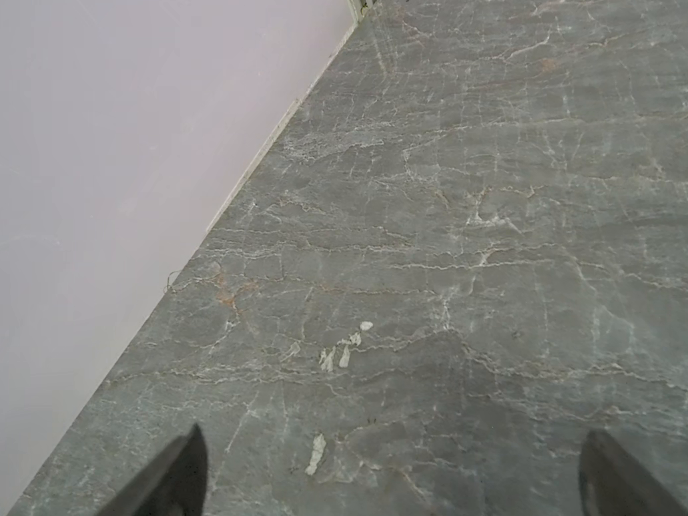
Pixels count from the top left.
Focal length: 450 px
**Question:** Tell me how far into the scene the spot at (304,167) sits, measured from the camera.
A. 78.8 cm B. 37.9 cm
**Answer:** B

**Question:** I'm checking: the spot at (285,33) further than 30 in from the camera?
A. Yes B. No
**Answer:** B

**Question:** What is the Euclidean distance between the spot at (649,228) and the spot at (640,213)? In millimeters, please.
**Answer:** 11 mm.

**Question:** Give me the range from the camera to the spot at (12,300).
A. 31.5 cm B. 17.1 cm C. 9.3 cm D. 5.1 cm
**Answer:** A

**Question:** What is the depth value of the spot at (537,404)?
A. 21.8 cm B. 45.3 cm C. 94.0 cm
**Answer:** A

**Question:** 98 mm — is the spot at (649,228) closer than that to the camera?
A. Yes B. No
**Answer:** B

